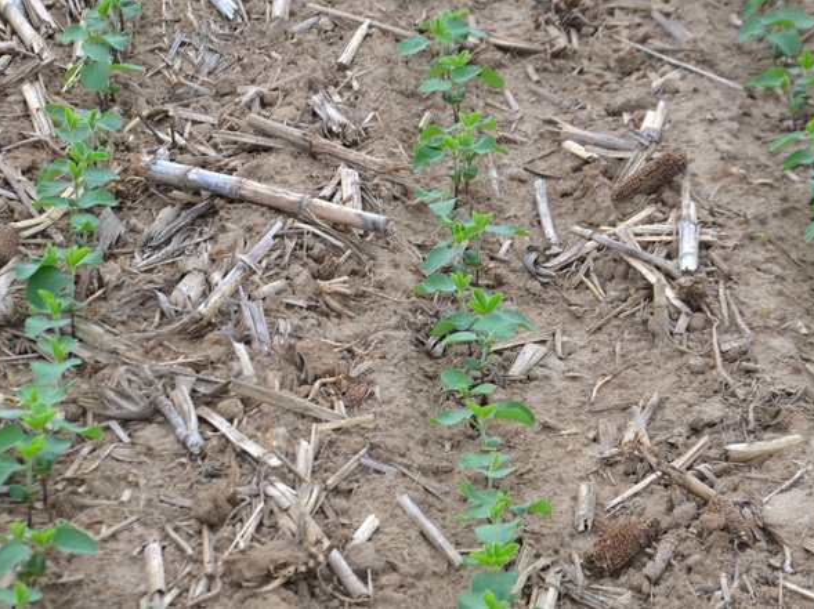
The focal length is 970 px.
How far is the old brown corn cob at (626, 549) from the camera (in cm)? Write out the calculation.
Edge pixels: (591, 574), (655, 517)
Actual span ~ 25.9 cm
Span in the image = sqrt((655 - 591)**2 + (574 - 517)**2) = 86 px
Depth = focal length * actual span / span in the image = 970 * 25.9 / 86 = 292.1 cm
